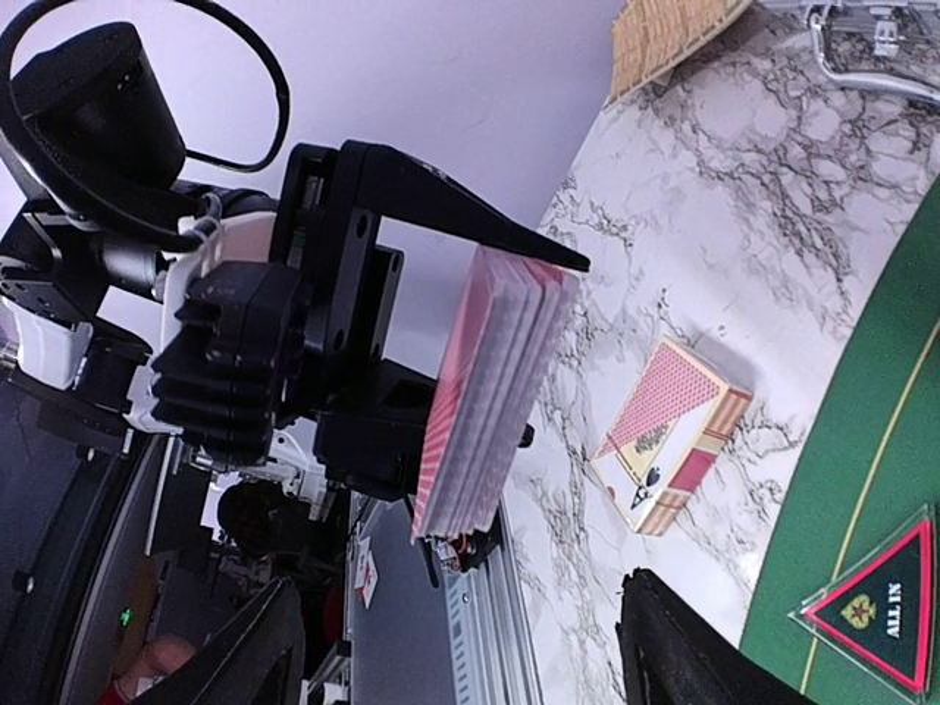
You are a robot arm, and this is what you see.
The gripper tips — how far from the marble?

271 mm

